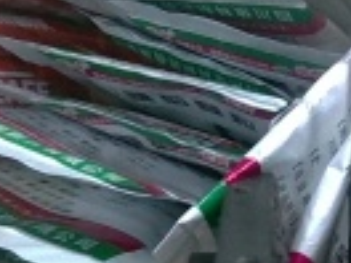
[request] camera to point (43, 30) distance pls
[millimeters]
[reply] It's about 151 millimeters away.
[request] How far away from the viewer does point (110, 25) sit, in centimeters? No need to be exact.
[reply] About 15 centimeters from the camera.
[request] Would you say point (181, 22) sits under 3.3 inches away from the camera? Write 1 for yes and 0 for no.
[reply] 0
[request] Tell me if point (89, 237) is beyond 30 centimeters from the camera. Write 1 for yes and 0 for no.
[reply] 0
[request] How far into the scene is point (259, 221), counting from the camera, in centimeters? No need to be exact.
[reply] I'd estimate 8 centimeters.
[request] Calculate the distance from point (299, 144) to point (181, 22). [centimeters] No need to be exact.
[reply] Around 6 centimeters.
